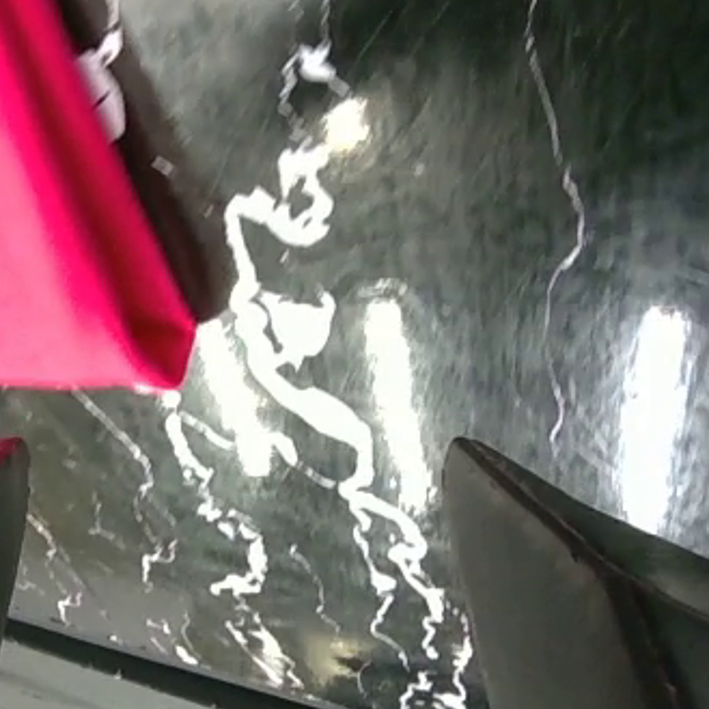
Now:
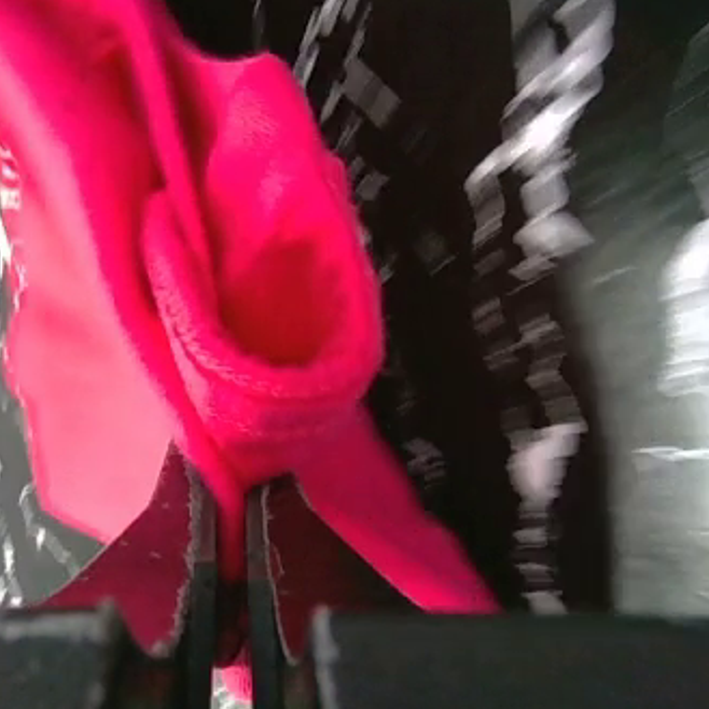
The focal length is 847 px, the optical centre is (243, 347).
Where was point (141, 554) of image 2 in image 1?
on the gripper
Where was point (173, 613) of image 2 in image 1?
on the gripper
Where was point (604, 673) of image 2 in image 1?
on the gripper
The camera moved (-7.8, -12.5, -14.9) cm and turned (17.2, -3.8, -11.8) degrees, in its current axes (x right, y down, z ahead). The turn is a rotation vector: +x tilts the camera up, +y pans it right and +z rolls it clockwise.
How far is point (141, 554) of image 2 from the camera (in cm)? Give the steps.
In image 1: it moves with the camera, so can't triangulate
Depth ≈ 9.2 cm
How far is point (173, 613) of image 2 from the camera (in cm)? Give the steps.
In image 1: it moves with the camera, so can't triangulate
Depth ≈ 7.5 cm
